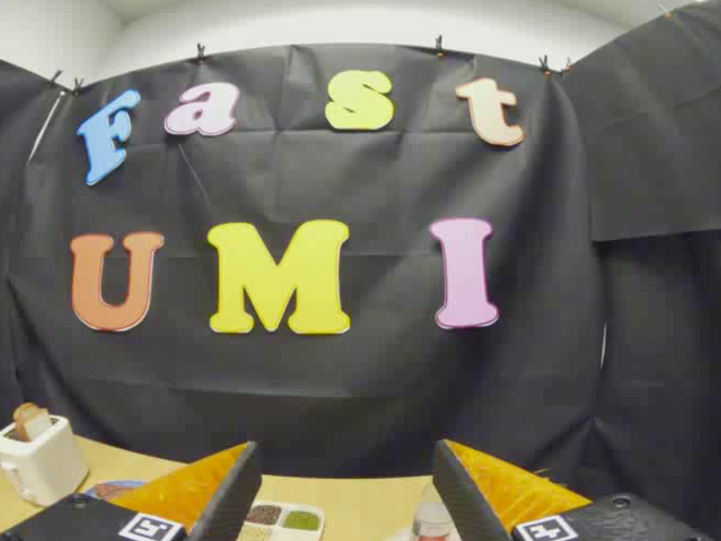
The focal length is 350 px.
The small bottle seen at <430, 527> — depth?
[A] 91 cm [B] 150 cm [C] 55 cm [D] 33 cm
D

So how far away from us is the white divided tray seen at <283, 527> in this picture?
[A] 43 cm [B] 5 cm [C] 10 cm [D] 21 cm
A

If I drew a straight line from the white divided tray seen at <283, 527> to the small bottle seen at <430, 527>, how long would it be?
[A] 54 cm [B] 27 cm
B

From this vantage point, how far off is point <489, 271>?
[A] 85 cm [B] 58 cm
A

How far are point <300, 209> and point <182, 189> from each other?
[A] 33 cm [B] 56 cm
A

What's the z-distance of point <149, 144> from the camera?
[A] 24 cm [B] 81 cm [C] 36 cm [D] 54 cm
B

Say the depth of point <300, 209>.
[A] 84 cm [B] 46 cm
A

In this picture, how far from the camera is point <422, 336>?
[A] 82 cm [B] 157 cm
A

